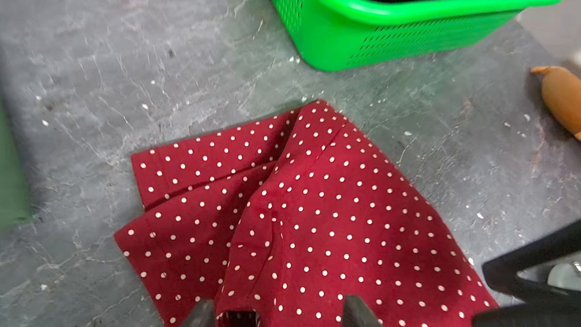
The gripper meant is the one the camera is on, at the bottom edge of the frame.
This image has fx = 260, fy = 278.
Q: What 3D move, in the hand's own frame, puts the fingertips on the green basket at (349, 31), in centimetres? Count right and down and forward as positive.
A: 6.4, -8.9, 19.8
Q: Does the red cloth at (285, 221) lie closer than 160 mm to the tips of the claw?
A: yep
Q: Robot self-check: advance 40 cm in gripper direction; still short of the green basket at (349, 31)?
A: nope
